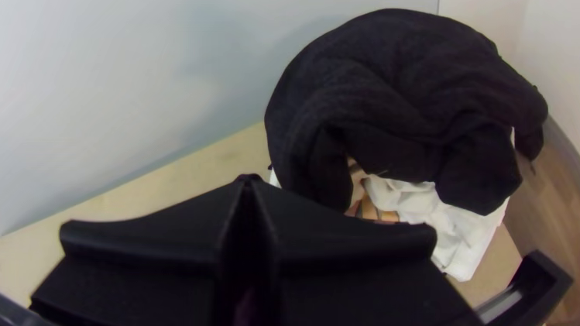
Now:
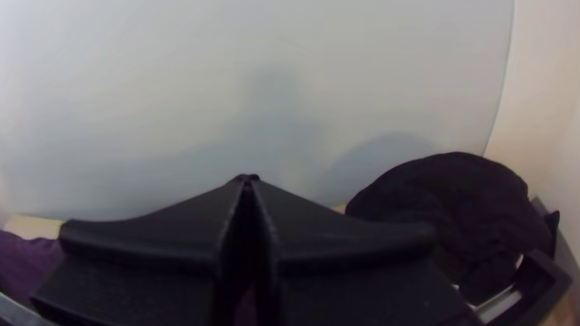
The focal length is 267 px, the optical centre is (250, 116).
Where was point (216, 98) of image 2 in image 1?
[104, 37]
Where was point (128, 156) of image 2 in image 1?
[52, 130]
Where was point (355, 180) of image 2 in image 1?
hidden
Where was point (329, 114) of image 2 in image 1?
[231, 14]
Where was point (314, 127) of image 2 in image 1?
[219, 33]
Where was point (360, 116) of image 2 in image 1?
[270, 7]
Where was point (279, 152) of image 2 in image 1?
[191, 72]
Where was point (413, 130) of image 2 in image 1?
[341, 11]
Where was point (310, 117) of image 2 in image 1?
[210, 23]
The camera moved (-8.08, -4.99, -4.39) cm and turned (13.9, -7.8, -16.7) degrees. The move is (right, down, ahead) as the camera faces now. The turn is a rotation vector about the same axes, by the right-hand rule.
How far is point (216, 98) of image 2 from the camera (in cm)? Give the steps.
Same point in image 1: (104, 37)
Lens distortion: too large to triangulate
Depth by eye ~ 42.6 cm
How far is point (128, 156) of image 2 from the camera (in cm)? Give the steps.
Same point in image 1: (52, 130)
Lens distortion: too large to triangulate
Depth by eye ~ 47.7 cm
